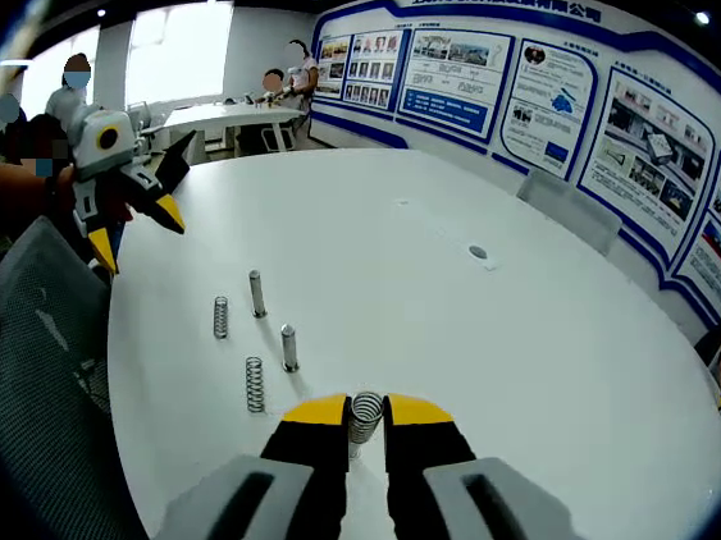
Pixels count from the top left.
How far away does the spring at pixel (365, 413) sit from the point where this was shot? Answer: 111 millimetres
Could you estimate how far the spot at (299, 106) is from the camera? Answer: 2225 millimetres
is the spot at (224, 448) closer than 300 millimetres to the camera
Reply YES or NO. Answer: YES
